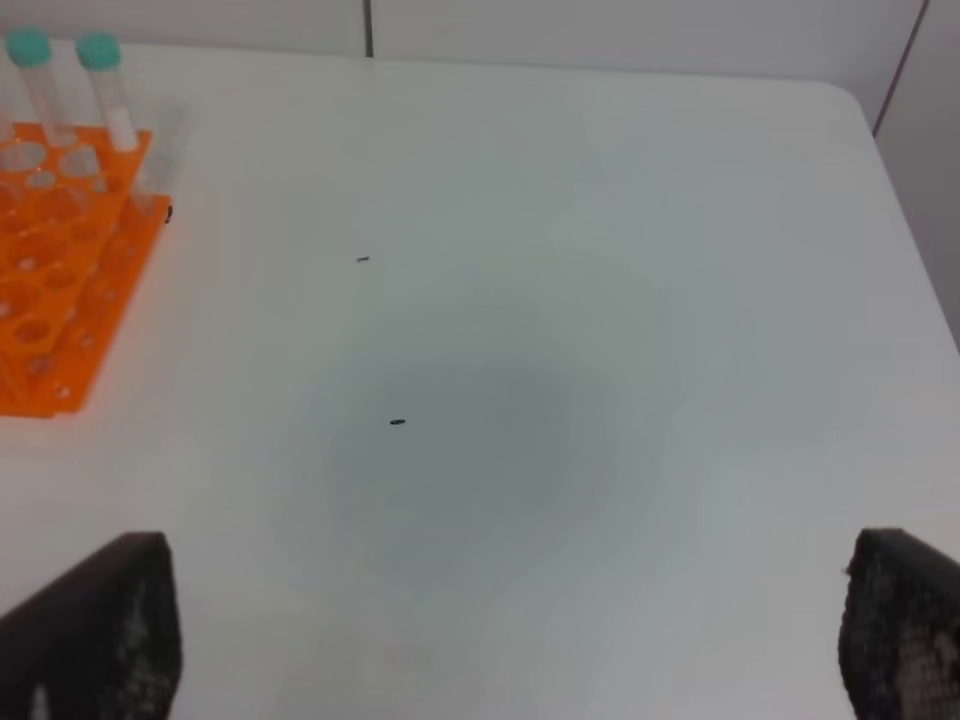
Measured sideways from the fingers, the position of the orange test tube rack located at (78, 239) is 204 millimetres left.
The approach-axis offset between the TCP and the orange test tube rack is 379 millimetres.
